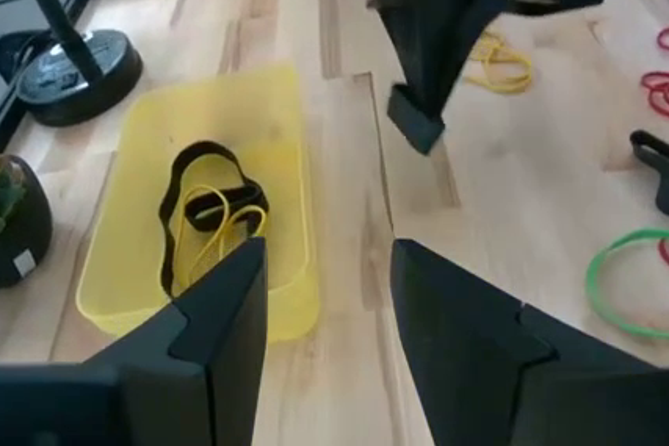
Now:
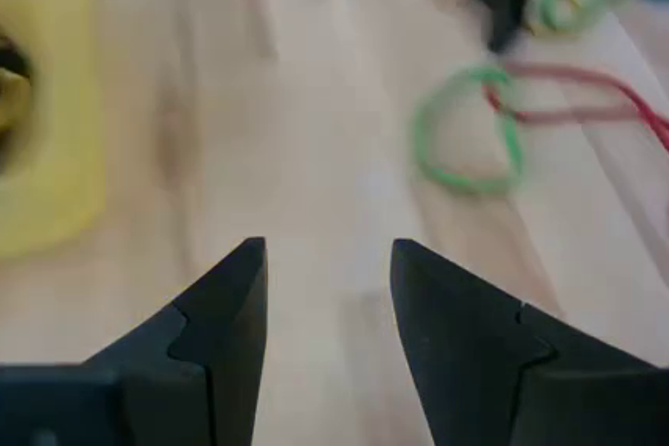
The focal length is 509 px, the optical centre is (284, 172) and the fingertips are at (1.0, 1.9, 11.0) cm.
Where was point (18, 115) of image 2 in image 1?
[254, 238]
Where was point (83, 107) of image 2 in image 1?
[305, 236]
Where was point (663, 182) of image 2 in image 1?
out of view
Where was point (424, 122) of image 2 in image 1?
[599, 274]
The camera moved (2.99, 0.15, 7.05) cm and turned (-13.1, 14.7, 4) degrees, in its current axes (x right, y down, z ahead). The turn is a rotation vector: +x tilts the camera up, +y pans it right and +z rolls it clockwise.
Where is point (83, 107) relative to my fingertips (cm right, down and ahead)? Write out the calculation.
Match in image 1: (305, 236)
Lens distortion: small
Without the rotation = (305, 236) rotated by (13.1, -14.7, -4) degrees = (173, 122)
Disparity in x = 173 - 83 = 90 px
Pixels from centre = 173 - 284 = -111 px
Depth = (focal length × move right - pixels from centre × move ahead) / disparity = (509 × 2.99 - (-111) × 7.05) / 90 = (1521.91 - (-782.55)) / 90 = 2304.46 / 90 = 25.6 cm
Right of the camera = (x - centre x) × depth / focal length = (83 - 284) × 25.6 / 509 = -10.1 cm
Down from the camera = (y - centre y) × depth / focal length = (107 - 172) × 25.6 / 509 = -3.3 cm
From the fingertips = (right, down, depth) - fingertips = (-10.1, -3.3, 25.6) - (1.0, 1.9, 11.0) = (-11.1, -5.2, 14.6) cm
Between the fingers? no
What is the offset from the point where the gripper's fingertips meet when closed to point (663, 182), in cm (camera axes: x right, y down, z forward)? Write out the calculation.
Match in image 1: out of view, so can't triangulate
Depth by eye ≈ 21.8 cm
Right of the camera ≈ 16.4 cm
Down from the camera ≈ 0.4 cm
From the fingertips = (right, down, depth) - fingertips = (16.4, 0.4, 21.8) - (1.0, 1.9, 11.0) = (15.4, -1.5, 10.8) cm
Between the fingers? no
